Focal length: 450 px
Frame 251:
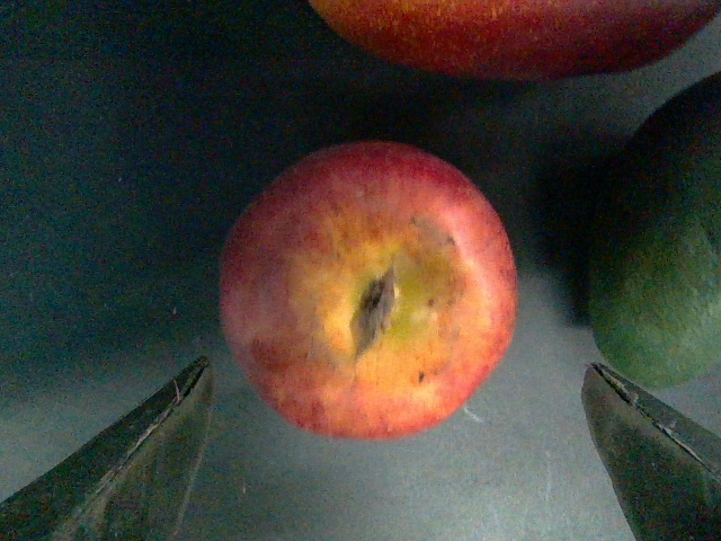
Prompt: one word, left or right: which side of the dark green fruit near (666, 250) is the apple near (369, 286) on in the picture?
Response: Left

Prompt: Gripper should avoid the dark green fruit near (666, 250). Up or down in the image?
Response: Down

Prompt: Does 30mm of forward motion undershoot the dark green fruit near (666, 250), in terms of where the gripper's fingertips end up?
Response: No

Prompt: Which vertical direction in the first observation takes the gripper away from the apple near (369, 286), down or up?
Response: Down

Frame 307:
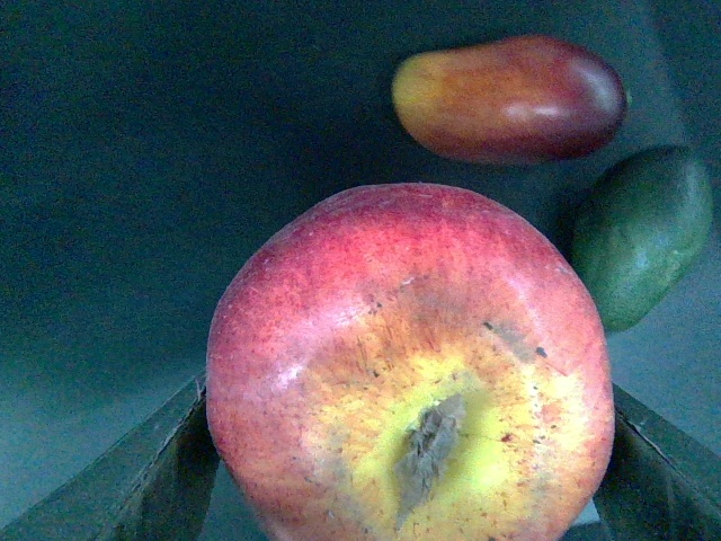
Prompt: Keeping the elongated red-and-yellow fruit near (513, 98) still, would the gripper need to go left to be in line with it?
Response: No

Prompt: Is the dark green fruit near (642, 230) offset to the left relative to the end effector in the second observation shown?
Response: No

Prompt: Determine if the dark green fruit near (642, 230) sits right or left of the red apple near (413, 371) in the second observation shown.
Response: Right

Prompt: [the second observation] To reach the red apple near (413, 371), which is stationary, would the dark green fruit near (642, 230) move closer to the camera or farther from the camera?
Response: Closer

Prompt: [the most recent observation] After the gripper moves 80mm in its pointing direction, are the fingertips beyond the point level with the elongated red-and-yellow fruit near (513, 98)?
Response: No

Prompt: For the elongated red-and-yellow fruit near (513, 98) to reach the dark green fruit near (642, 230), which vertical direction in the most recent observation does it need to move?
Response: Down

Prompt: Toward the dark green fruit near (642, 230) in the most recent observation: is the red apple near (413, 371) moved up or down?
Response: Up

